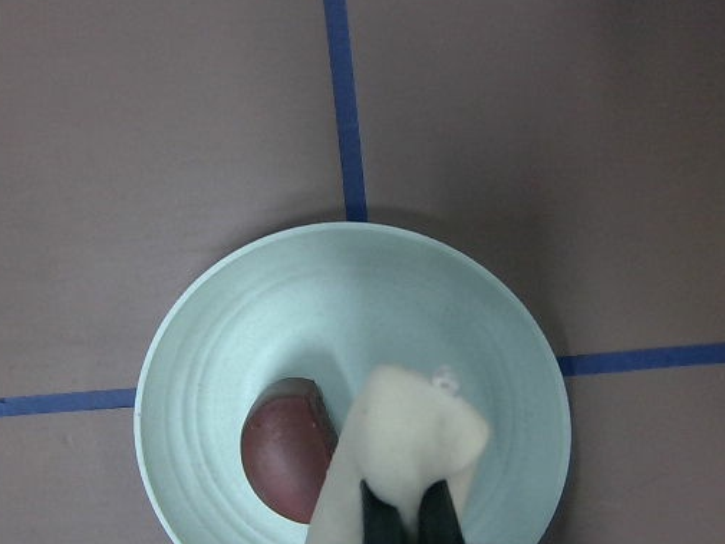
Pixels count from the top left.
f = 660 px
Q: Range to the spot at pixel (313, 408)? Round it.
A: 30 centimetres
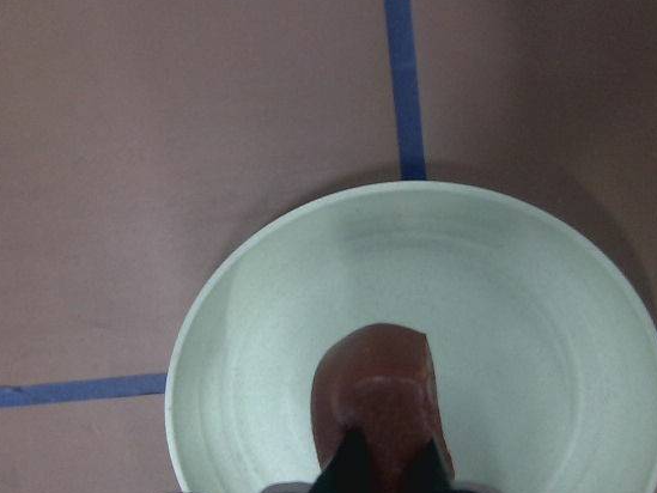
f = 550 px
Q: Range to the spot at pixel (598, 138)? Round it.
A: 21 centimetres
